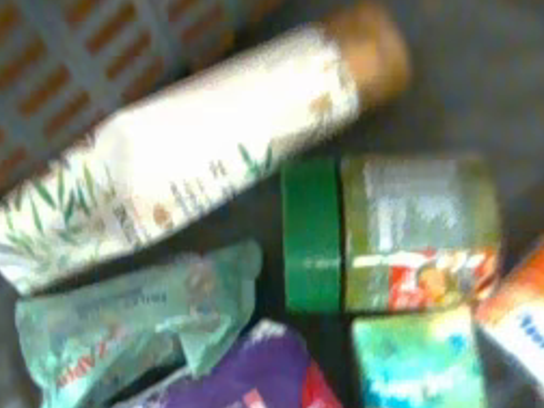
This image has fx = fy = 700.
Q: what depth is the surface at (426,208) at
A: 281 millimeters
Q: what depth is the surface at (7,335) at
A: 342 millimeters
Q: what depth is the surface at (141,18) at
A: 273 millimeters
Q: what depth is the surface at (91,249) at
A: 309 millimeters
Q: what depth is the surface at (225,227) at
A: 347 millimeters
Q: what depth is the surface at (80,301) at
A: 305 millimeters
